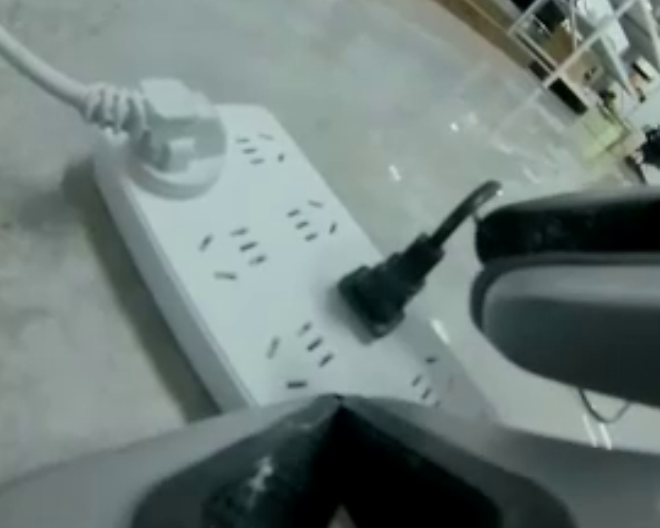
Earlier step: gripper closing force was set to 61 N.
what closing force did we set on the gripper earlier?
61 N
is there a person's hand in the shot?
No, there's no hand in view.
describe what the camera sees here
A white power strip on a grey floor has a white plug and a black plug in it, with parts of the gripper in the foreground and some clutter at the top right.
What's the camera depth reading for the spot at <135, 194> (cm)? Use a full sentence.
Measured from the camera, the spot at <135, 194> is 12.0 cm away.
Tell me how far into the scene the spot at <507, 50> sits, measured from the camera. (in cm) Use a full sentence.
The distance between the camera and the spot at <507, 50> comes out to 175.4 cm.
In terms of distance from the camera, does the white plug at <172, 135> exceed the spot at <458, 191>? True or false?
False
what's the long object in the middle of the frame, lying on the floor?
It's a white power strip.
